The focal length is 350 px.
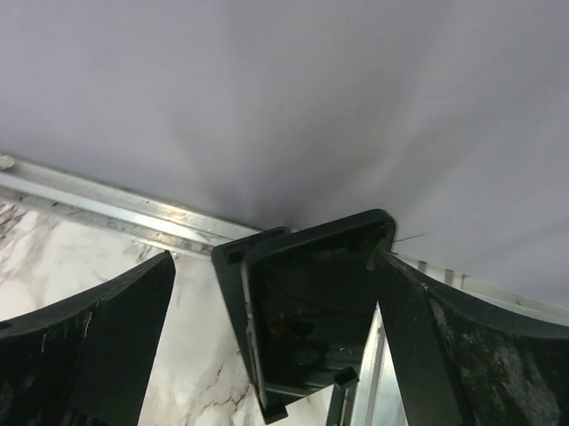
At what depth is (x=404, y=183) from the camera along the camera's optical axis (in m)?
0.186

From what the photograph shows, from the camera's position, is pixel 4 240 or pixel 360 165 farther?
pixel 4 240

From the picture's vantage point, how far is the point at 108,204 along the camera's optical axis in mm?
285

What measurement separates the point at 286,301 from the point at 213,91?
9.6cm

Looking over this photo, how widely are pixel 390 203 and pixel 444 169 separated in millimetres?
54

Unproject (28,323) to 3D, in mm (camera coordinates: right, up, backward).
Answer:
(-58, -25, -78)

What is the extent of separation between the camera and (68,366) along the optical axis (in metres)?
0.078

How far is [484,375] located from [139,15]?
0.140 metres

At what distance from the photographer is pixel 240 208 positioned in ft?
0.951

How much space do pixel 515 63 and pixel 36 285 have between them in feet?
1.000

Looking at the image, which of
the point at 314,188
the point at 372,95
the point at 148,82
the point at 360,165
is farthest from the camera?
the point at 314,188

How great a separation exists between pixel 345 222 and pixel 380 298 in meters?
0.034

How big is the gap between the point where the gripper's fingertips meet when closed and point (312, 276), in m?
0.019

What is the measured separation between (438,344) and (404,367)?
3.0cm

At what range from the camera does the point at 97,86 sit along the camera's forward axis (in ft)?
0.534

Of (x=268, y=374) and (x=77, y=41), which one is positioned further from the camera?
(x=268, y=374)

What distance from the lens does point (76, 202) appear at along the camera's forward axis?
0.278 m

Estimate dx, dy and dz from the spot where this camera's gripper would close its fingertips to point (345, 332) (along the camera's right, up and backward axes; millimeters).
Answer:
(39, -47, -48)

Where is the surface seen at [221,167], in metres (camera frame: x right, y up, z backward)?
(-0.041, 0.030, -0.222)

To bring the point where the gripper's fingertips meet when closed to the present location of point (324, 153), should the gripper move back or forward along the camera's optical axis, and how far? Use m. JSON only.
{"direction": "forward", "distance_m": 0.027}

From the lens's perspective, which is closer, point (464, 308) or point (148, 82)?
point (464, 308)

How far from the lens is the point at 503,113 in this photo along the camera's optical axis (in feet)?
0.394

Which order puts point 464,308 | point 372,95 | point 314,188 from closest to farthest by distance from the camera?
1. point 464,308
2. point 372,95
3. point 314,188

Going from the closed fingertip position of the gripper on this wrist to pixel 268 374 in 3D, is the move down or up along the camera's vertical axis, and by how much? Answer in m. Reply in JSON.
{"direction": "down", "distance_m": 0.067}

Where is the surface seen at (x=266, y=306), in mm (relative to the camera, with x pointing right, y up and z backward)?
(-9, -40, -151)

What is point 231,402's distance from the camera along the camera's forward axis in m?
0.264

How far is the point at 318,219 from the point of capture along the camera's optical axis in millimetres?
276
